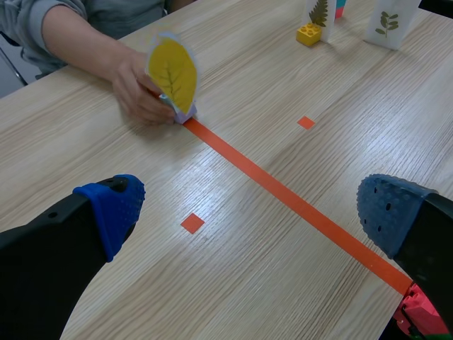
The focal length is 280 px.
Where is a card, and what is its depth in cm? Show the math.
Pixel: (172, 75)
Edges: (154, 48), (194, 93)
Span in pixels = √((194 - 154)² + (93 - 48)²) = 60 px
Real span ≈ 6.8 cm
Depth = focal length × real span / span in pixels = 280 × 6.8 / 60 = 31.7 cm
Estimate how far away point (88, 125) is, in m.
0.41
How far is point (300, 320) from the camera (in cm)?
26.2
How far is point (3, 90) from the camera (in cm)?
93.2
